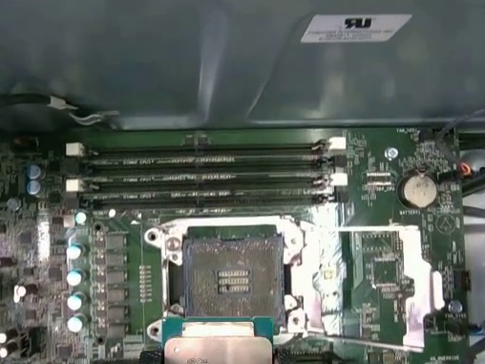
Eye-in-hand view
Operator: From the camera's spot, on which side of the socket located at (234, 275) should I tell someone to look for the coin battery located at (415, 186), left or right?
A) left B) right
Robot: B)
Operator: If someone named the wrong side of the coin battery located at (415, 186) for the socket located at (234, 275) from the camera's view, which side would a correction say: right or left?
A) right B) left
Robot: B)
